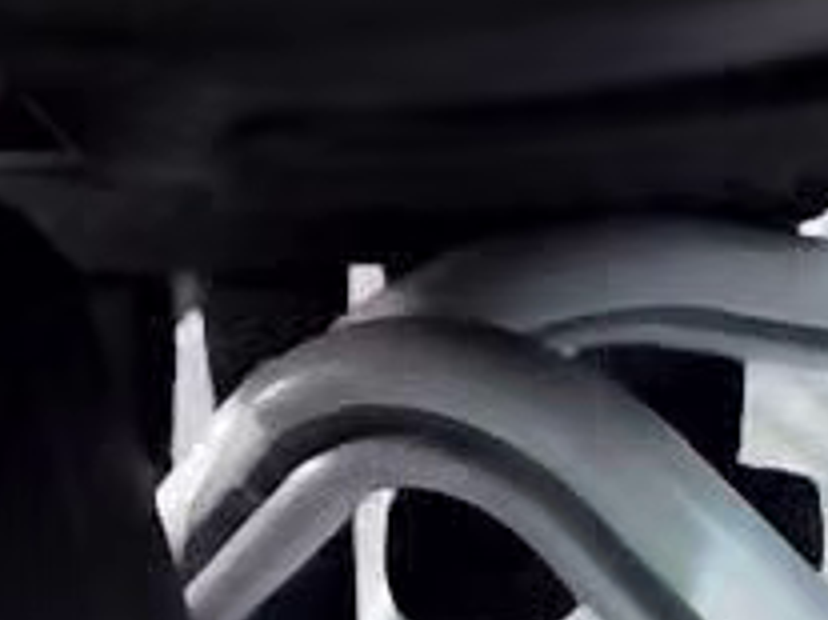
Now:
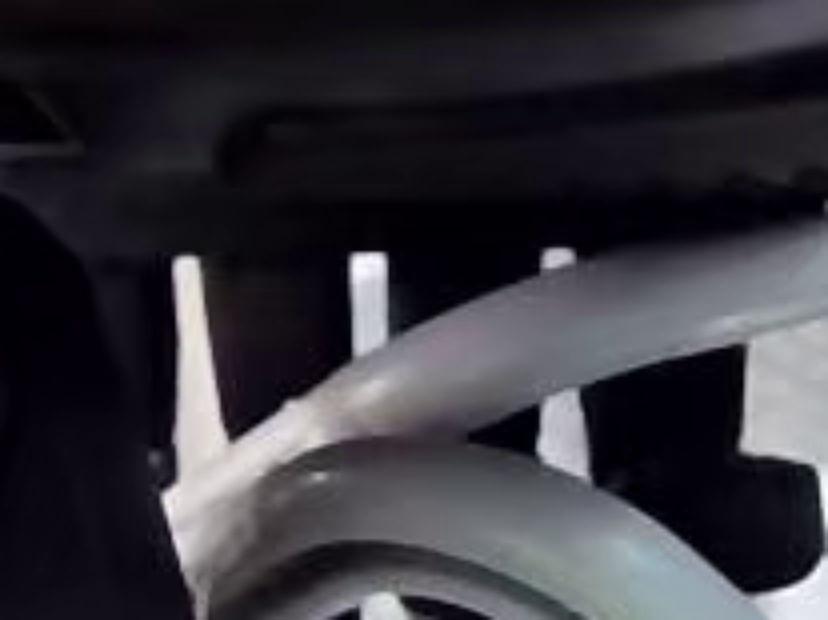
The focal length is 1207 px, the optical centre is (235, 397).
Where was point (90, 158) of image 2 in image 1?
on the gripper
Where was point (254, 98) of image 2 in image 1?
on the gripper
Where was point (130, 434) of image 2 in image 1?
on the gripper
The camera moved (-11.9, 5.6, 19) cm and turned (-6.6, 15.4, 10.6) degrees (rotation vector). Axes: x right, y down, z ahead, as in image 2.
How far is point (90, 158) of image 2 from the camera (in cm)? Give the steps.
In image 1: it moves with the camera, so can't triangulate
Depth by eye ≈ 6.4 cm
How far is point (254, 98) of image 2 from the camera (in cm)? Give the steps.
In image 1: it moves with the camera, so can't triangulate
Depth by eye ≈ 5.8 cm
